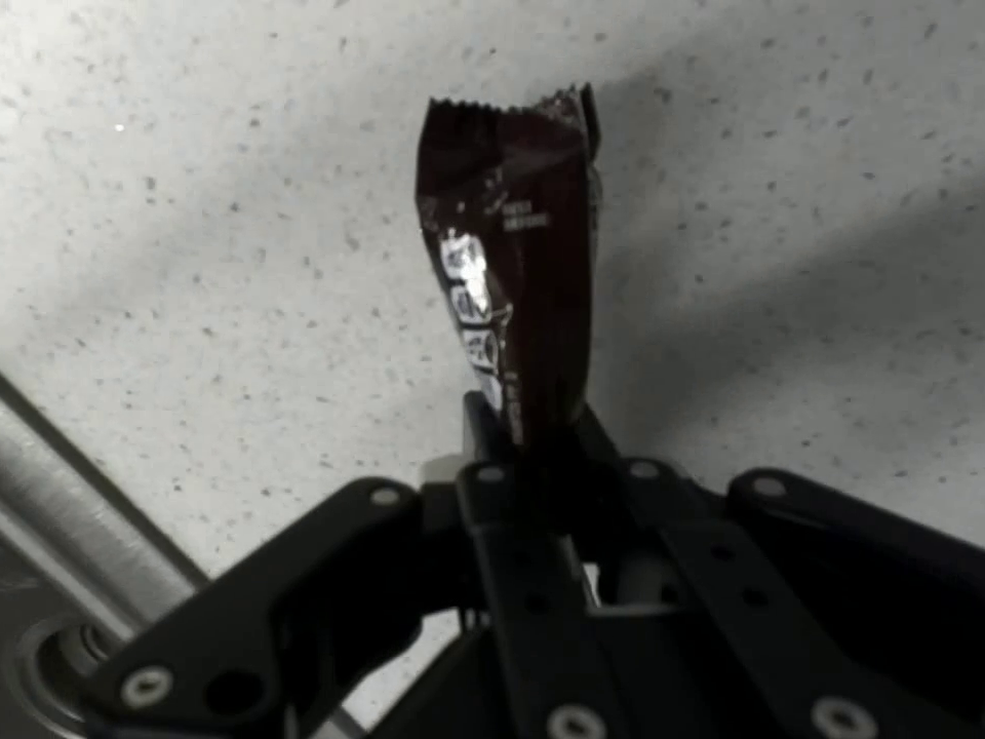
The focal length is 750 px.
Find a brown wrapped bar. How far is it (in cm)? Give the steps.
Pixel: (532, 246)
Endpoints: (500, 415), (508, 109)
Apparent size = sqrt((508 - 500)^2 + (415 - 109)^2) = 306 px
True size: about 5.5 cm
Distance = focal length * true size / apparent size = 750 * 5.5 / 306 = 13.5 cm
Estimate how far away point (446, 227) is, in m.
0.13
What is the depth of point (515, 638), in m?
0.08
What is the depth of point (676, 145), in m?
0.18
